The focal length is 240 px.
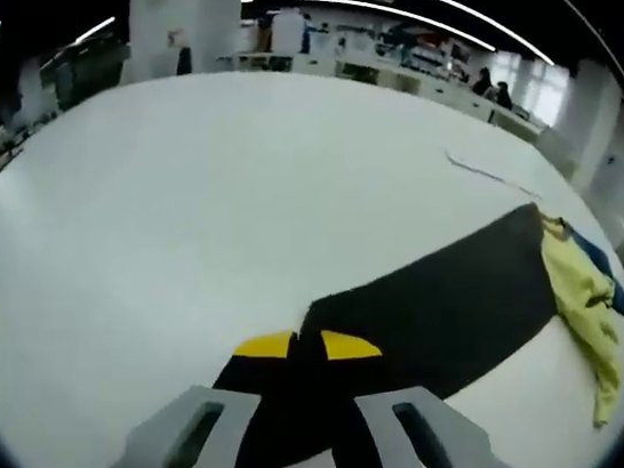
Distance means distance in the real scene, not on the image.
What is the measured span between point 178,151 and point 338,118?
29.5cm

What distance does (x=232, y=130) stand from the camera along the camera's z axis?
0.352m

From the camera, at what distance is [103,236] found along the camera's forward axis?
0.178 meters

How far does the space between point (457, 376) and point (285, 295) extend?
0.436ft

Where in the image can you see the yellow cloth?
(586, 292)

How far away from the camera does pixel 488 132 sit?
619mm

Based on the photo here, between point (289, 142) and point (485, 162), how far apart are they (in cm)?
39.6

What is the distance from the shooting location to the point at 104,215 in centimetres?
19.9

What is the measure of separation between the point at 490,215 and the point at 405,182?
131mm

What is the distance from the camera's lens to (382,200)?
0.252 meters

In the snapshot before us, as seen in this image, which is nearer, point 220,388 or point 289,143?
point 220,388

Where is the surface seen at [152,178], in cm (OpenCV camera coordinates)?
(-19.8, -6.9, 24.9)

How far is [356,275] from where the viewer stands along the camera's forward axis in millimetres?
181

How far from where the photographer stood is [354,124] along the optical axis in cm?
41.0

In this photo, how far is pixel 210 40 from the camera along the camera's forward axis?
1703 millimetres

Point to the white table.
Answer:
[158, 247]

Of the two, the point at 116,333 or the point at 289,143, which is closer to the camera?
the point at 116,333

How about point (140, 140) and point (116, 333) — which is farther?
point (140, 140)

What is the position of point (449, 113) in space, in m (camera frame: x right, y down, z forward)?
(0.488, -0.419, 0.676)
